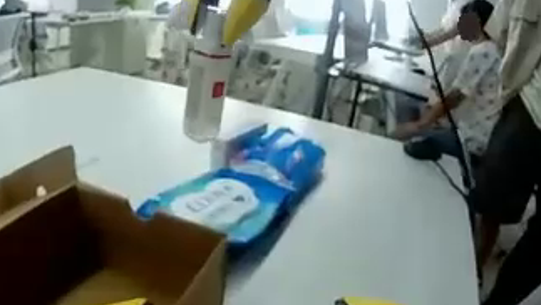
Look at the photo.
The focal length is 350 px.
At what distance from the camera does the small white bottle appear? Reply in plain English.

Around 28.8 centimetres.

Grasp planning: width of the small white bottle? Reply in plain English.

3.5 centimetres

